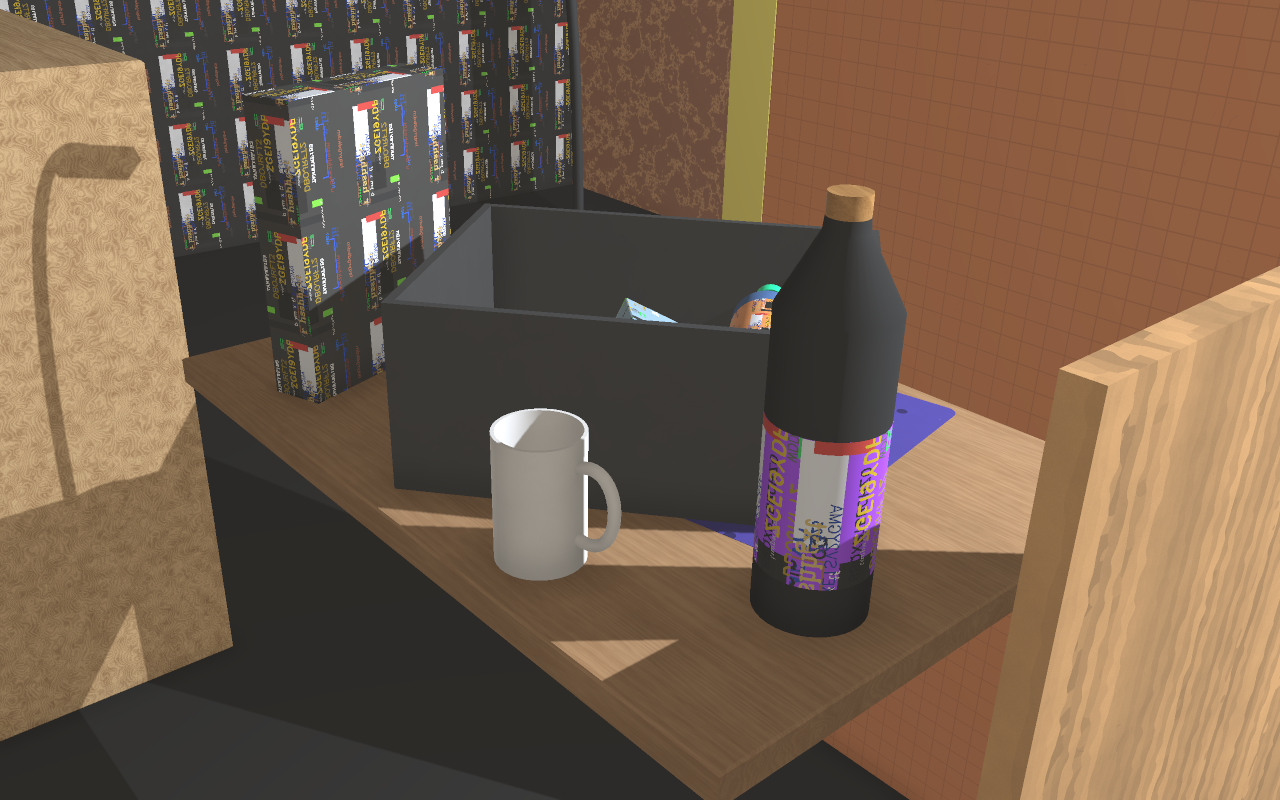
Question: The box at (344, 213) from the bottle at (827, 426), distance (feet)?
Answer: around 1.9 feet

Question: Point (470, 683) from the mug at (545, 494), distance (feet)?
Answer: around 4.6 feet

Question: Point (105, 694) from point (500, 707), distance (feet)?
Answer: around 2.3 feet

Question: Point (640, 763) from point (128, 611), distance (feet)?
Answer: around 3.1 feet

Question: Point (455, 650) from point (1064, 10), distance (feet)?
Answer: around 5.0 feet

